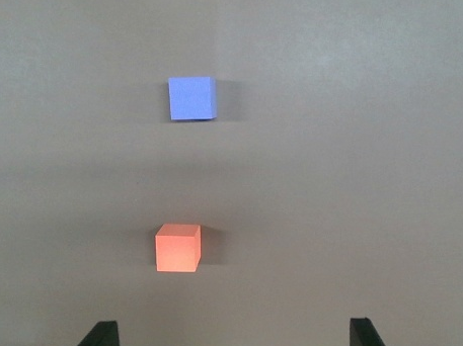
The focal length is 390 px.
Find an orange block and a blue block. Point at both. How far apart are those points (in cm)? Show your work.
Orange block: pixel (178, 243), depth ≈ 61.2 cm
Blue block: pixel (191, 95), depth ≈ 56.4 cm
Gap in the image plane ≈ 22.2 cm
Depth gap = 61.2 - 56.4 = 4.8 cm
Straight-line distance = sqrt(gap in the image plane^2 + depth gap^2) = sqrt(22.2^2 + 4.8^2) = 22.7 cm
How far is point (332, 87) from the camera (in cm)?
61.4
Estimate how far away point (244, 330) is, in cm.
71.0
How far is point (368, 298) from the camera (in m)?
0.692
